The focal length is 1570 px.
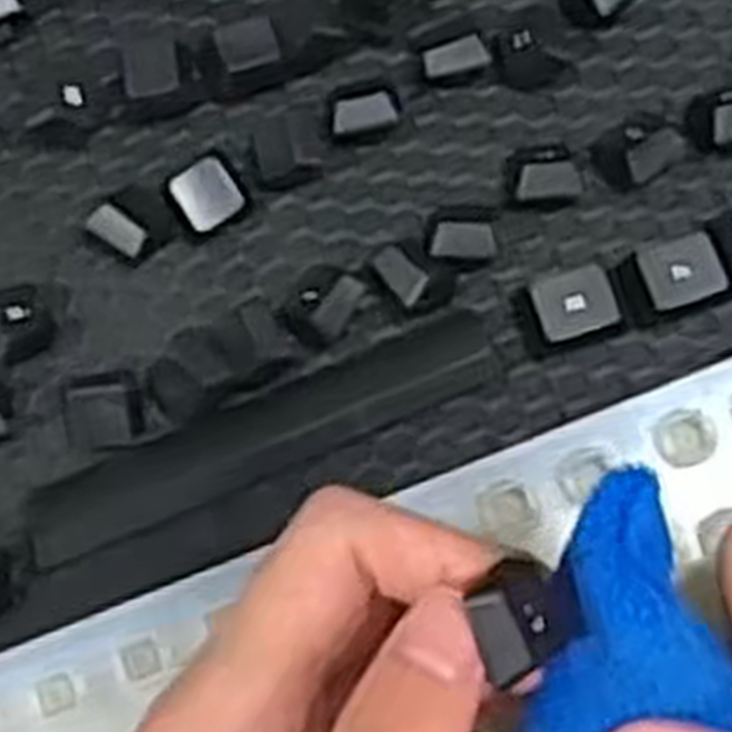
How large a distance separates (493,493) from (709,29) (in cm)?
13.6

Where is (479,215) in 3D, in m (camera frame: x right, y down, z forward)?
(0.028, -0.037, 0.387)

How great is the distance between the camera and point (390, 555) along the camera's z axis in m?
0.277

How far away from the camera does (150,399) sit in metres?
0.373

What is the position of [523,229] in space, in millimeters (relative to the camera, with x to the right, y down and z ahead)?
(39, -34, 386)

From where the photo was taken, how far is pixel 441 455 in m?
0.373

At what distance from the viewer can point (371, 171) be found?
389 millimetres

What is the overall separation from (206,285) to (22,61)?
7.7 cm

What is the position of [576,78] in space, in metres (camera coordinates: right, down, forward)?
(0.054, -0.073, 0.393)

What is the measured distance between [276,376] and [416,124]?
75mm

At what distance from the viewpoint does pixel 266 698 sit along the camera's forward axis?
0.861 ft

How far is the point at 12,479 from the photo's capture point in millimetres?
373

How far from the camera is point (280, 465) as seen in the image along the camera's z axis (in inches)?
14.58

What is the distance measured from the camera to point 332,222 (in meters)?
0.387

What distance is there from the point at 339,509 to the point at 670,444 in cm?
10.4

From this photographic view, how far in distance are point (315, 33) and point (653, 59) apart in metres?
0.086

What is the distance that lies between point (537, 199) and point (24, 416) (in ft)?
0.437

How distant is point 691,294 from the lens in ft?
1.210
